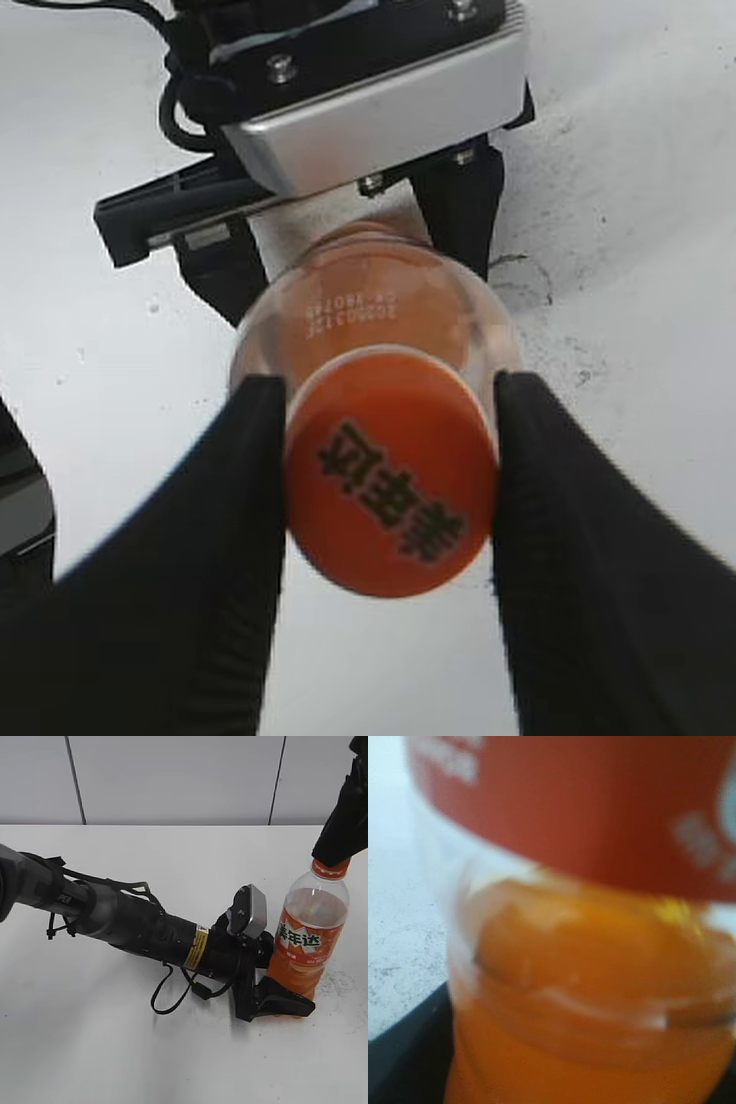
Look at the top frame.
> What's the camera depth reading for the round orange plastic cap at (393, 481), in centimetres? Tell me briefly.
I'd estimate 11.2 cm.
